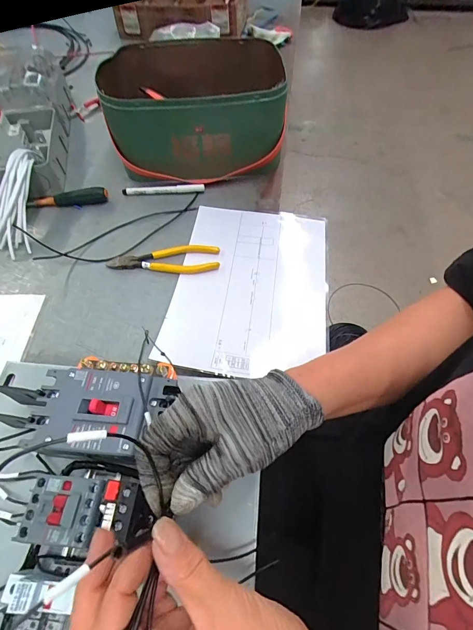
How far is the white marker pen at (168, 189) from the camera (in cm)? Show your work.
Edge pixels: (122, 191), (204, 188)
True size parallel to the image plane ≈ 14.5 cm
Size in the image = √((204 - 122)² + (191 - 188)²) = 82 px
Focal length ≈ 330 px
Depth = focal length · true size / size in the image = 330 · 14.5 / 82 = 58.4 cm
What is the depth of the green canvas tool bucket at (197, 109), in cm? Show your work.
Edge pixels: (99, 104), (286, 104)
True size parallel to the image plane ≈ 34.7 cm
Size in the image = 286 - 99 = 187 px
Depth = focal length · true size / size in the image = 330 · 34.7 / 187 = 61.2 cm
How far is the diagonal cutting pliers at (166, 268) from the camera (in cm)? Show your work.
Edge pixels: (106, 263), (220, 263)
True size parallel to the image plane ≈ 17.1 cm
Size in the image = 220 - 106 = 114 px
Depth = focal length · true size / size in the image = 330 · 17.1 / 114 = 49.5 cm
